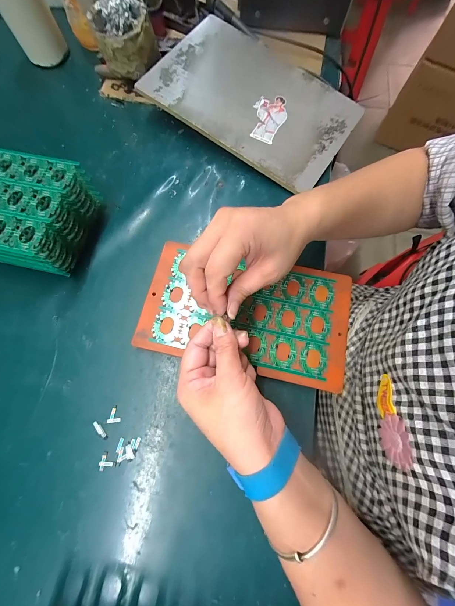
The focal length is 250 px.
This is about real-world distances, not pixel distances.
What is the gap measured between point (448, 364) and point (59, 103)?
2.100 feet

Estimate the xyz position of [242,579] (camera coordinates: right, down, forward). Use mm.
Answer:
(14, 261, 242)

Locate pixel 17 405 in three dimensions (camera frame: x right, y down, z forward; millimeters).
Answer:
(-238, 115, 290)

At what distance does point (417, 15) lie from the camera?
1.735 metres

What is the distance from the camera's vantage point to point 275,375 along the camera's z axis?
280 mm

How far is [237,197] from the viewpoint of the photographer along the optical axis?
0.368 meters

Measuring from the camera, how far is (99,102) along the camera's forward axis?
1.393 ft

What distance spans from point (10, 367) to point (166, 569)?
27.5 centimetres

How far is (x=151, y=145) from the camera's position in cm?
40.3

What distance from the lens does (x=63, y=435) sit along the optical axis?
11.11 inches

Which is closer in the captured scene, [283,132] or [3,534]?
[3,534]

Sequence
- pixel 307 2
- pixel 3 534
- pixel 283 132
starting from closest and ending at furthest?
pixel 3 534, pixel 283 132, pixel 307 2

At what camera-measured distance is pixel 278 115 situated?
384 millimetres

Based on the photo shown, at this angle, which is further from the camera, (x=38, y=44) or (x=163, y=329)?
(x=38, y=44)

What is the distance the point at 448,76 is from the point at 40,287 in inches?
63.77

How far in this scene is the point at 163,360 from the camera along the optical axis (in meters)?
0.303

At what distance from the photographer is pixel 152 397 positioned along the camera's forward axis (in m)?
0.291

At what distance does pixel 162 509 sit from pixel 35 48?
0.705 m

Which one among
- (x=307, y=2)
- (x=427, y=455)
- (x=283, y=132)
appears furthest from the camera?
(x=307, y=2)

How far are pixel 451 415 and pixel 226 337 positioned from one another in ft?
0.529

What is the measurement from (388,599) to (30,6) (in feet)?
2.682

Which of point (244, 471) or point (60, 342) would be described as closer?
point (244, 471)

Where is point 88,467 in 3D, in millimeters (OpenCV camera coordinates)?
(-147, 174, 272)
